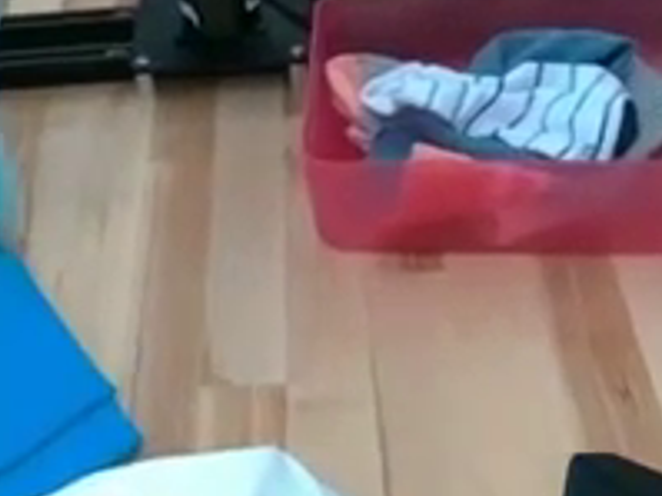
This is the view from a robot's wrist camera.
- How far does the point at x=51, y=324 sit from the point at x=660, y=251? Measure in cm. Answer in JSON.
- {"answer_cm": 33.7}
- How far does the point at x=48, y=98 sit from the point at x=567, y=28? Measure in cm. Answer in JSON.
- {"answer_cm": 35.5}
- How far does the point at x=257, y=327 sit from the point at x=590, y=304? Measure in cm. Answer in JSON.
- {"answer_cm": 17.7}
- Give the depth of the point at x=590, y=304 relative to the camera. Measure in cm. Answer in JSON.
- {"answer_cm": 59.8}
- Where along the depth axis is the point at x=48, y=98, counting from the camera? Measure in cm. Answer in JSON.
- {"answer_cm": 76.6}
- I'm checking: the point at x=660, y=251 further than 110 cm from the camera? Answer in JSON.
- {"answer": false}
